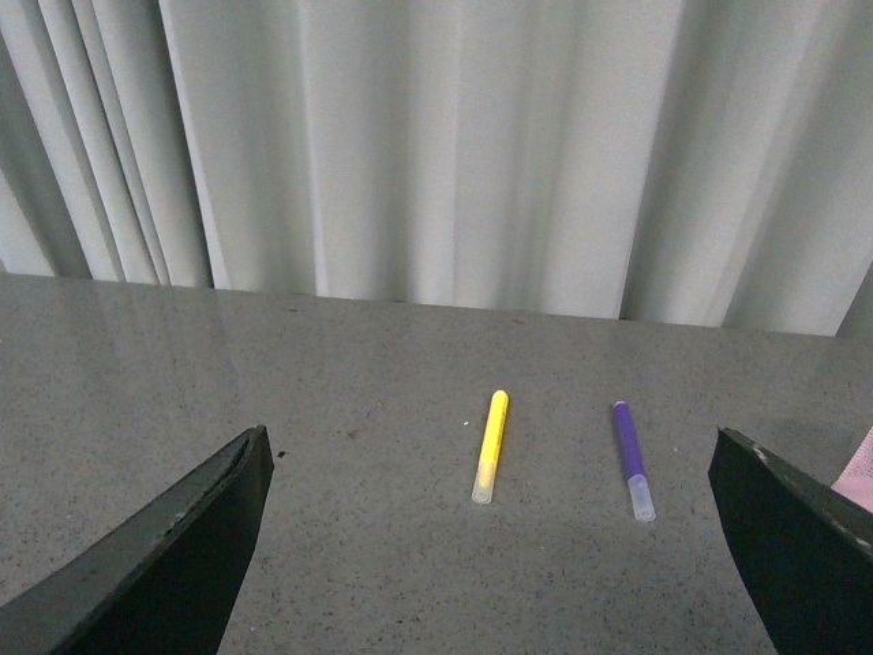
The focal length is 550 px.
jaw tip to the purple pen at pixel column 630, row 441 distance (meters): 0.42
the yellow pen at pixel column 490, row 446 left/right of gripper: right
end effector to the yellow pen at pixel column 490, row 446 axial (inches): 11
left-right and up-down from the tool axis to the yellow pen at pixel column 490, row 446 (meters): right by 0.04 / down by 0.25
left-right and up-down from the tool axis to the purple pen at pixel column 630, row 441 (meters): right by 0.16 / down by 0.25
